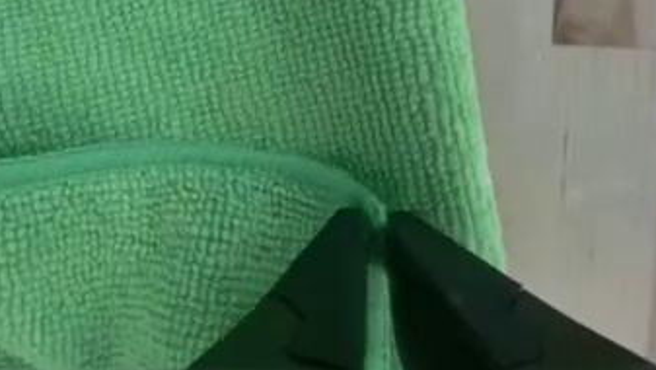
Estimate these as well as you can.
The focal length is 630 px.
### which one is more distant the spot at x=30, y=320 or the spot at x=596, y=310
spot at x=596, y=310

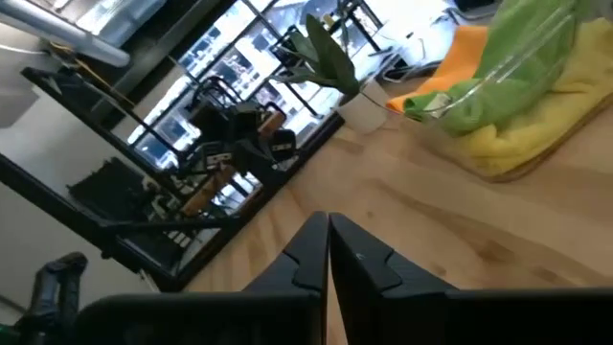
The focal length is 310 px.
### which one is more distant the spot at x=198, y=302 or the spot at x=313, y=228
spot at x=313, y=228

